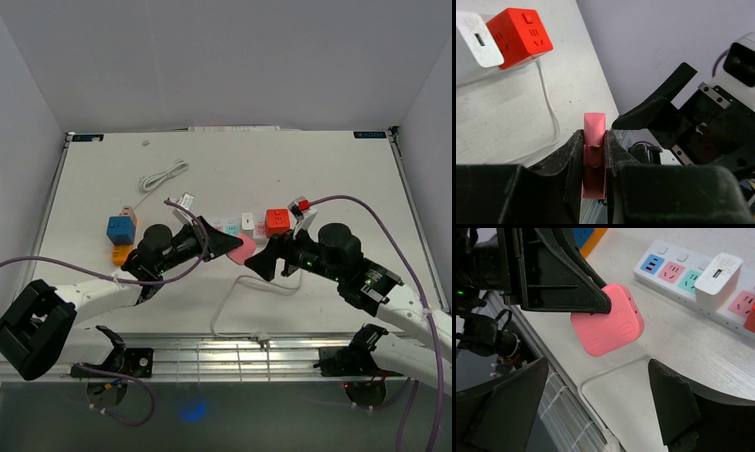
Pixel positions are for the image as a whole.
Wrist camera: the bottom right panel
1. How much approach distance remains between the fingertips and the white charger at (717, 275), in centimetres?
About 12.4 cm, forward only.
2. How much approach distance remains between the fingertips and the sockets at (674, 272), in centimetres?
About 20.8 cm, forward only.
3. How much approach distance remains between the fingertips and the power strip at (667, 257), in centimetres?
About 24.2 cm, forward only.
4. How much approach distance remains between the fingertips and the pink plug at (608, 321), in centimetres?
About 4.0 cm, forward only.
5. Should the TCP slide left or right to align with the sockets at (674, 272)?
Confirmed: right.
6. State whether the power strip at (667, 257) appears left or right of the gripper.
I'm going with right.
